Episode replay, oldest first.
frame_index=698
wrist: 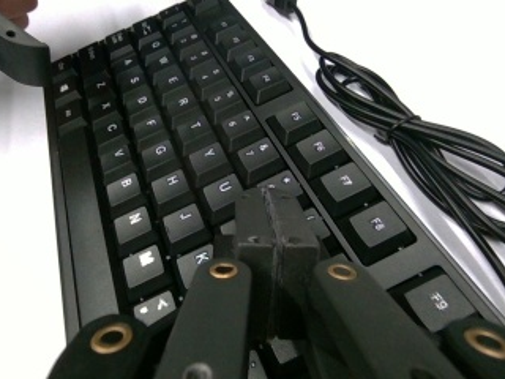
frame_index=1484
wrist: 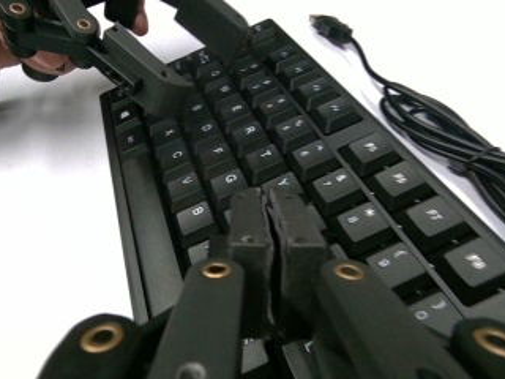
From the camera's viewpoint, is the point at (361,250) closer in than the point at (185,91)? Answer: Yes.
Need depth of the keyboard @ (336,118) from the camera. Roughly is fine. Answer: Approx. 6 in.
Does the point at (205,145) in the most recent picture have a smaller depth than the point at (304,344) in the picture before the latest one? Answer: No.
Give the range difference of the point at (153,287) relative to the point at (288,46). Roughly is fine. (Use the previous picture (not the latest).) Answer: Approx. -4 in.
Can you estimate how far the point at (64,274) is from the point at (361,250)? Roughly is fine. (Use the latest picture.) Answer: Approx. 5 in.
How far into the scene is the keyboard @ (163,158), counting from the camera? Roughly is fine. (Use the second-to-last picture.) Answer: Approx. 6 in.
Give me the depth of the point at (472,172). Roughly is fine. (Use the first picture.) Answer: Approx. 6 in.
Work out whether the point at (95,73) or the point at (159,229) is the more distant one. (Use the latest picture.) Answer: The point at (95,73).
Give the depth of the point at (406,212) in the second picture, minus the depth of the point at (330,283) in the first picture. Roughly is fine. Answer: 2 in.
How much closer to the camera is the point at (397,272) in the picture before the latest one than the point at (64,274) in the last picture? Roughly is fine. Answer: 2 in.
